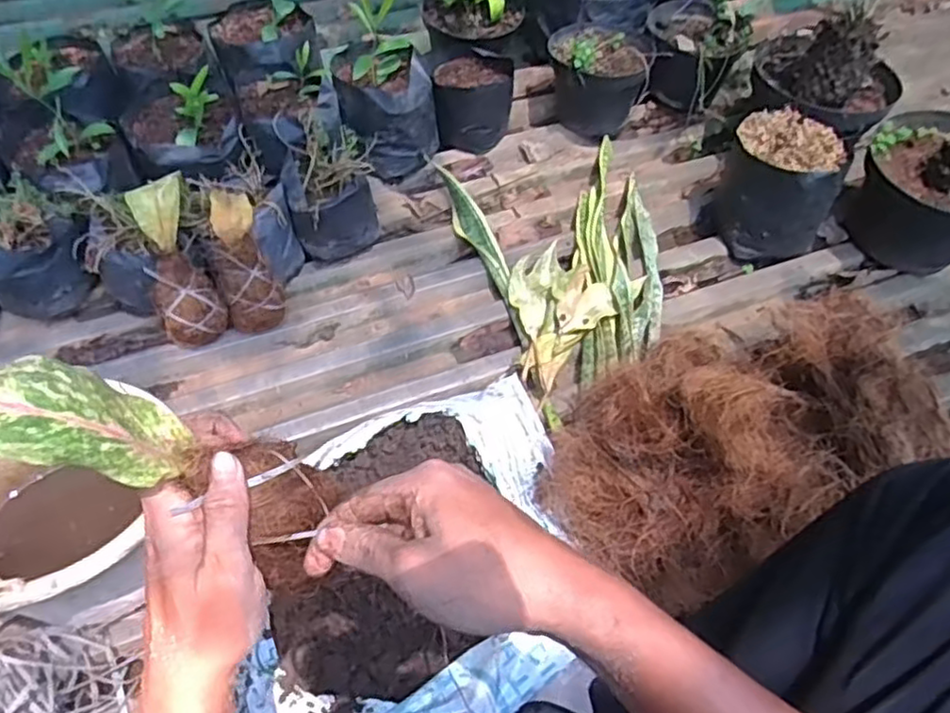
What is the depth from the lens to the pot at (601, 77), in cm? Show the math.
Opposite edges: (598, 24), (598, 141)
Real span across the view ≈ 20.2 cm
Apparent span = 141 - 24 = 117 px
Focal length ≈ 680 px
Distance from the camera = focal length × real span / apparent span = 680 × 20.2 / 117 = 117.4 cm
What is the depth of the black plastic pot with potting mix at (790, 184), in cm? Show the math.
Opposite edges: (797, 110), (742, 261)
Real span across the view ≈ 24.0 cm
Apparent span = √((797 - 742)² + (261 - 110)²) = 161 px
Distance from the camera = focal length × real span / apparent span = 680 × 24.0 / 161 = 101.4 cm
